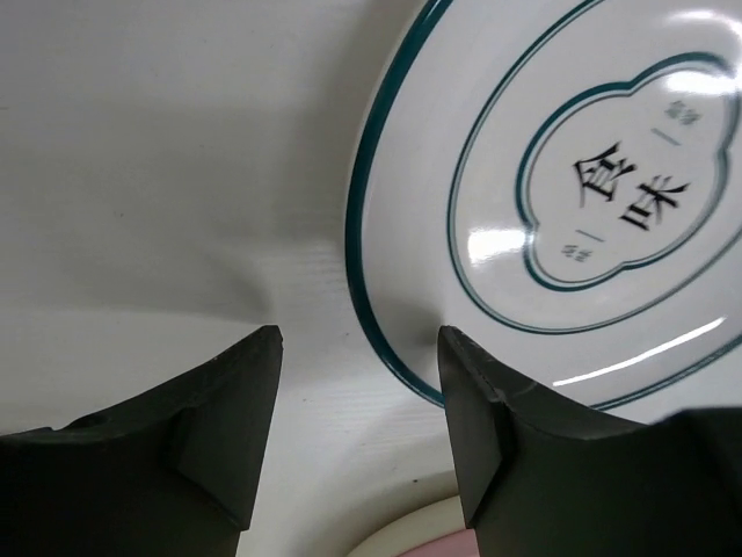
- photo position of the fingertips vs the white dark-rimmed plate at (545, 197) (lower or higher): lower
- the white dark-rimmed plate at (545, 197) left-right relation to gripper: right
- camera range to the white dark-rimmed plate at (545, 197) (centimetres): 14
